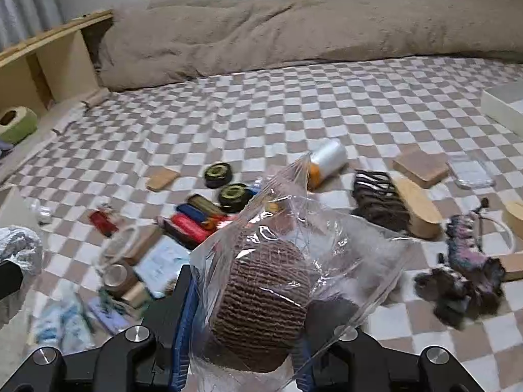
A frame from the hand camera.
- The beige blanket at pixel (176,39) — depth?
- 0.932 m.
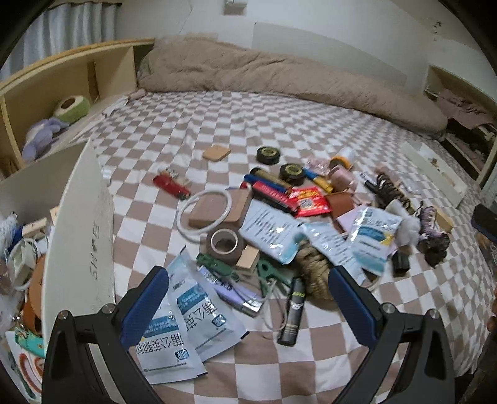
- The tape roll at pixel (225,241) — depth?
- 0.213 m.
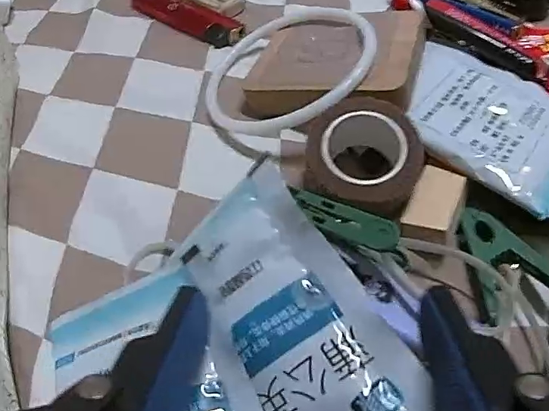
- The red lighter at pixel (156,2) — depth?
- 0.253 m.
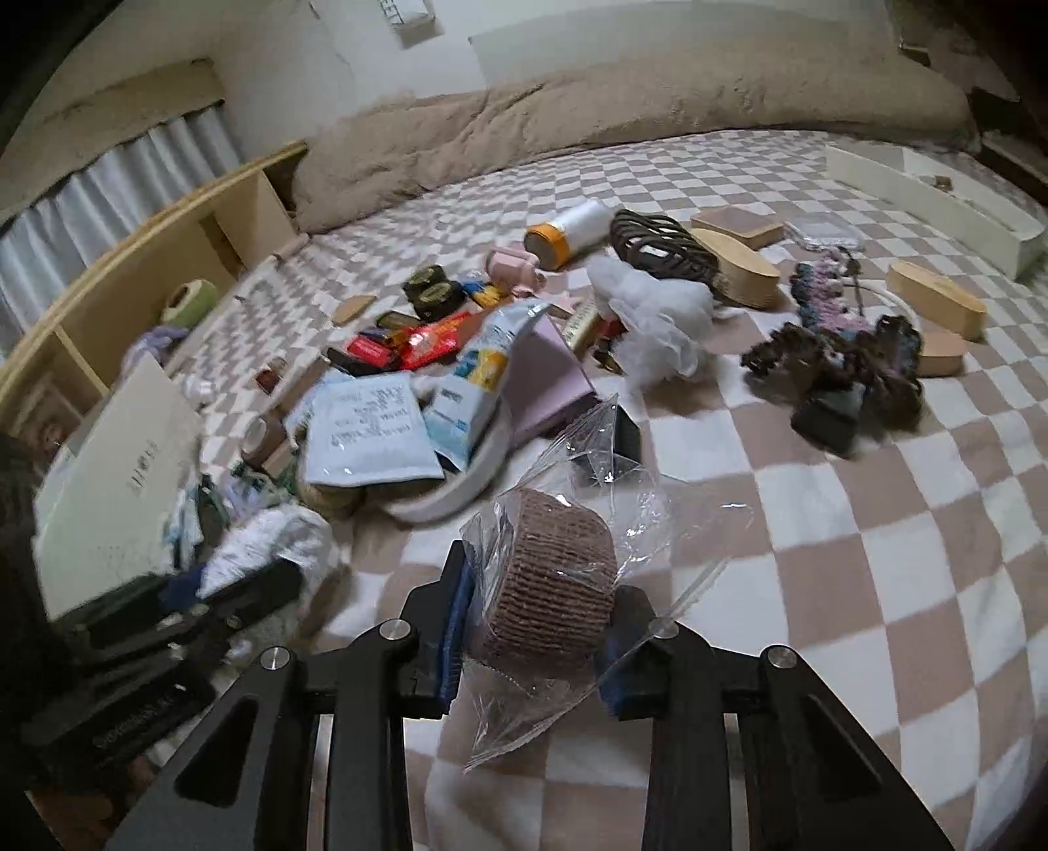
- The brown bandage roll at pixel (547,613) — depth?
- 0.075 m.
